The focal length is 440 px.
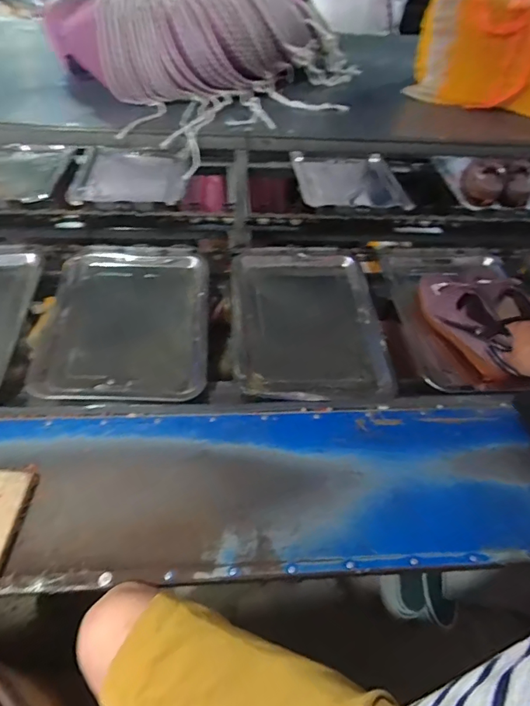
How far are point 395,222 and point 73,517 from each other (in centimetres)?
102.8

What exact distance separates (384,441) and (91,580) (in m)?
0.47

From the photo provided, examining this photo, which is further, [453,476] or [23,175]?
[23,175]

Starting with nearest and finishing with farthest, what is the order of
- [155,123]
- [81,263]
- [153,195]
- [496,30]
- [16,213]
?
[155,123] < [496,30] < [81,263] < [16,213] < [153,195]

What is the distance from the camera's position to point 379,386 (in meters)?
0.76

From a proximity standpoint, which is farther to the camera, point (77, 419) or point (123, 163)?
point (123, 163)

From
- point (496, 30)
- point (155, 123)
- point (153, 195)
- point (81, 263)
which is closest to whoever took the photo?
point (155, 123)

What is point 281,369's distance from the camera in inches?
31.05

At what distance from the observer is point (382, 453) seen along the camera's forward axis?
71.0 centimetres

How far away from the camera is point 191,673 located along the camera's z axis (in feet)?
1.51

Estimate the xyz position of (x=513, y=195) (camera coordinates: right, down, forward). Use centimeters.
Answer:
(64.4, -40.8, 113.6)

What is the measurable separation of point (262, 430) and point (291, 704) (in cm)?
35.7

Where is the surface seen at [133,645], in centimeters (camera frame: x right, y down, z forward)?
(-13.9, 30.8, 46.2)

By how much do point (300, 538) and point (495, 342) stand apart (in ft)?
1.43

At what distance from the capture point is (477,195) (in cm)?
121.9

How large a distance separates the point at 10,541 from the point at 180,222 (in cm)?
71.5

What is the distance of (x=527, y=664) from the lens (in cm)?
25.4

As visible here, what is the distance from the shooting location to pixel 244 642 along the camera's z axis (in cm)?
49.0

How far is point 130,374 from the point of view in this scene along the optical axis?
0.70 meters

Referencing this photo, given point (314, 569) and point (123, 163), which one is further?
point (123, 163)

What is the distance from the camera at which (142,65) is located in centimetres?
56.3

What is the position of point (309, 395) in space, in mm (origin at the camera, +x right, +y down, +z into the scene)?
(72, 70, 710)

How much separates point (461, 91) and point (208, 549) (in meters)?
0.87
